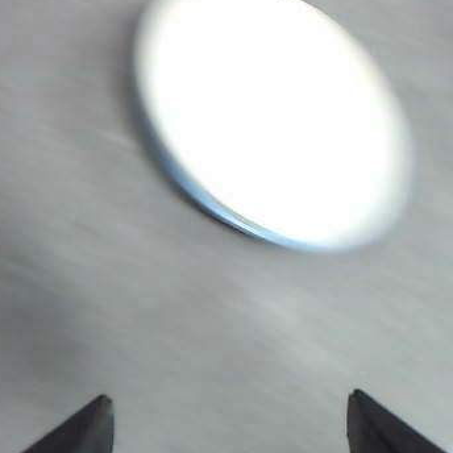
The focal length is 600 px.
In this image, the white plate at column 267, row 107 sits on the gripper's right.
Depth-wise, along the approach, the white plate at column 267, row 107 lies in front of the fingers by 0.36m.
